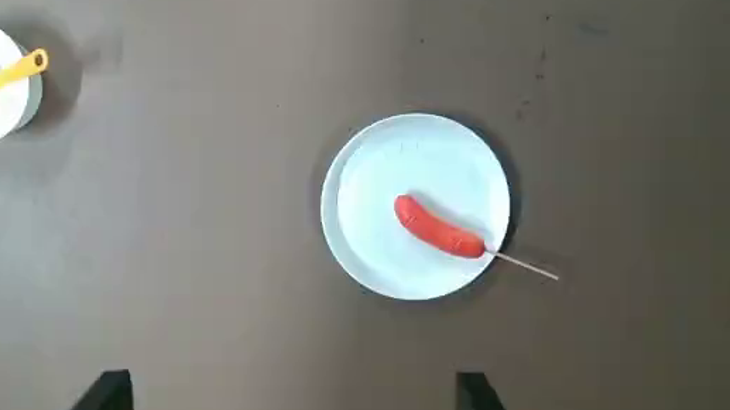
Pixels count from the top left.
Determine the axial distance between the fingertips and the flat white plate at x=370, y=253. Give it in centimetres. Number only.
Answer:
39.4
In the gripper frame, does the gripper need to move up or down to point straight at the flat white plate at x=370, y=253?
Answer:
down
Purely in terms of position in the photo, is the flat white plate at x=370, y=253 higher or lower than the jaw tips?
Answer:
higher
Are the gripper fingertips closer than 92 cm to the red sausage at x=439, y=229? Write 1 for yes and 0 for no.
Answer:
1
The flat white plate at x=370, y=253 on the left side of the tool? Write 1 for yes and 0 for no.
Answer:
0
